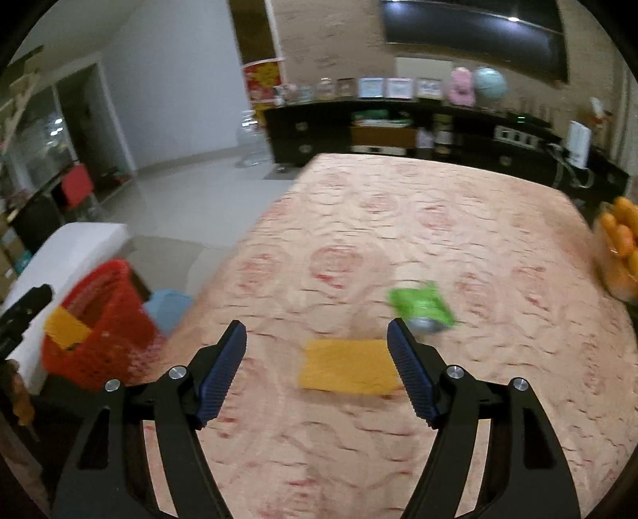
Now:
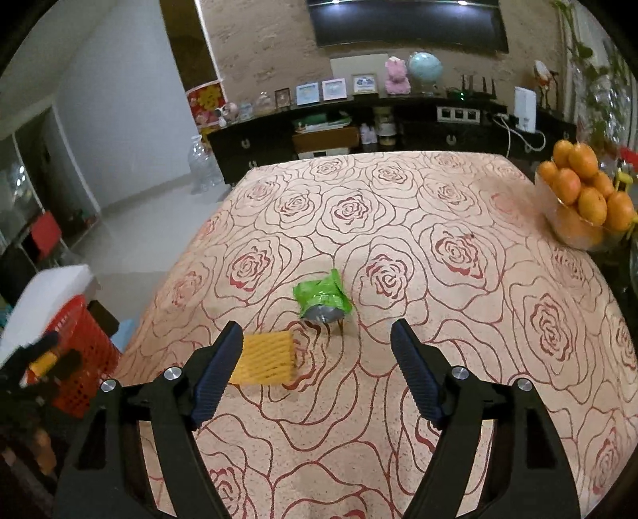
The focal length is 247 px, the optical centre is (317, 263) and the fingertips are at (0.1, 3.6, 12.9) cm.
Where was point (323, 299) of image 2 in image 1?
[426, 311]
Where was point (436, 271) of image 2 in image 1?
[514, 298]
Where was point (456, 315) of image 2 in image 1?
[529, 342]
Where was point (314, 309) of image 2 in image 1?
[416, 319]
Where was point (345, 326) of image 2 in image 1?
[441, 340]
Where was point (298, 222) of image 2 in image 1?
[384, 223]
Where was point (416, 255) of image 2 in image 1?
[499, 279]
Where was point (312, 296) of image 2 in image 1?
[414, 306]
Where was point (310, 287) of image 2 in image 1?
[411, 295]
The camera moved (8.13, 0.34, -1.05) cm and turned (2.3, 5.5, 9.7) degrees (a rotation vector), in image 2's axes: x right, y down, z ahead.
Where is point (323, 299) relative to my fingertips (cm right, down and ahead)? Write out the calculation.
Same point in image 1: (426, 311)
Lens distortion: too large to triangulate
Depth by eye ≈ 21.9 cm
Right of the camera = (x − centre x) × depth ÷ focal length = (323 − 317) × 21.9 ÷ 247 = 0.5 cm
Down from the camera = (y − centre y) × depth ÷ focal length = (299 − 263) × 21.9 ÷ 247 = 3.2 cm
From the fingertips = (right, down, depth) − fingertips = (0.5, 3.2, 21.9) − (0.1, 3.6, 12.9) = (0.4, -0.4, 9.0) cm
Would the fingertips close on that exact spot? no
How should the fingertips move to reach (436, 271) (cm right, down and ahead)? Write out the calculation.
Same point in image 1: (514, 298)
Lens distortion: too large to triangulate
Depth by eye ≈ 24.4 cm
Right of the camera ≈ 12.8 cm
Down from the camera ≈ 0.9 cm
From the fingertips = (right, down, depth) − fingertips = (12.8, 0.9, 24.4) − (0.1, 3.6, 12.9) = (12.7, -2.7, 11.5) cm
Would the fingertips close on that exact spot? no
